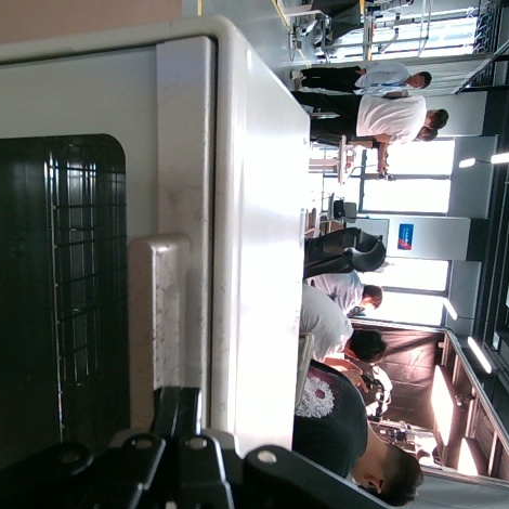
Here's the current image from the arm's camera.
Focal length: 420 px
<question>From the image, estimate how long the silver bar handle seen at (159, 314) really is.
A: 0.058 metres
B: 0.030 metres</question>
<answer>A</answer>
